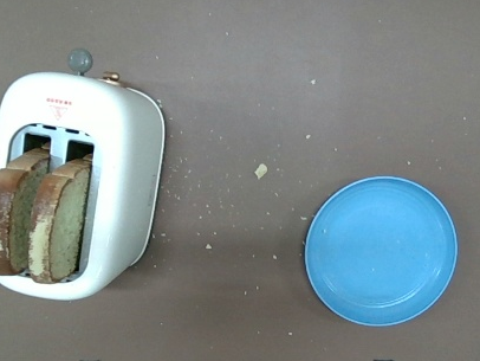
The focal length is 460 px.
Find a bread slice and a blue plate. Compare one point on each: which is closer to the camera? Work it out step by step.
Bread slice: at (59, 204), depth ≈ 38.5 cm
Blue plate: at (380, 242), depth ≈ 60.9 cm
Compare the depths: 38.5 < 60.9
Answer: bread slice
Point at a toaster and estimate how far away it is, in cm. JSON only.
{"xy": [78, 115], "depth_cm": 42.8}
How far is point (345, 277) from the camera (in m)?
0.612
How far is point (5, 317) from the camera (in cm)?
61.9
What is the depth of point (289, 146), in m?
0.596
